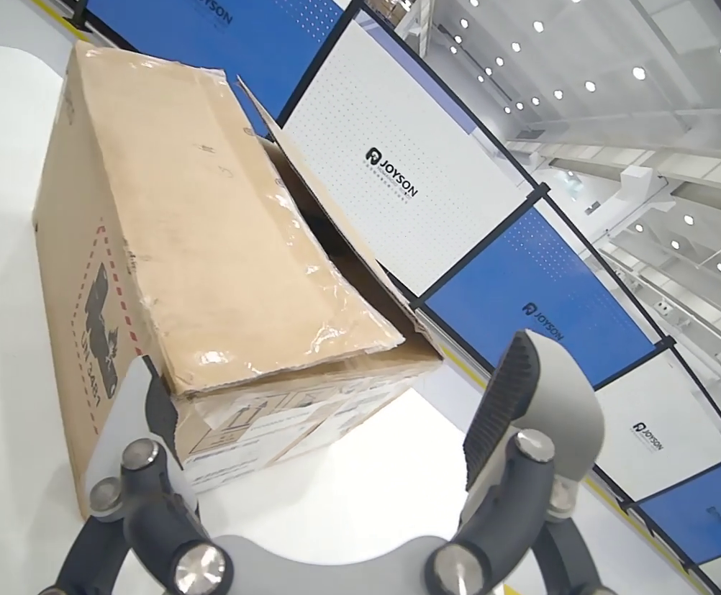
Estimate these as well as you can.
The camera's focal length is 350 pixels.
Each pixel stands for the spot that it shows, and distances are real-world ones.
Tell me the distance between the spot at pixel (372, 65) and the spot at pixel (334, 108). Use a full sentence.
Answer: The Euclidean distance from the spot at pixel (372, 65) to the spot at pixel (334, 108) measures 0.33m.
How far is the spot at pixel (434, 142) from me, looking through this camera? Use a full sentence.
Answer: Relative to the camera, the spot at pixel (434, 142) sits at a depth of 2.23m.
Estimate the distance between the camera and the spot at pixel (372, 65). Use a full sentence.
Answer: From the viewpoint of this photo, the spot at pixel (372, 65) is 2.09m away.
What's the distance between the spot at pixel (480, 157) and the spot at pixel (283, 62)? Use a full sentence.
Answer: The real-world distance between the spot at pixel (480, 157) and the spot at pixel (283, 62) is approximately 1.33m.
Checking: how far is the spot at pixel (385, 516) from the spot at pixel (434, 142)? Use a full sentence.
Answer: From the spot at pixel (385, 516) to the spot at pixel (434, 142) it is 2.24m.
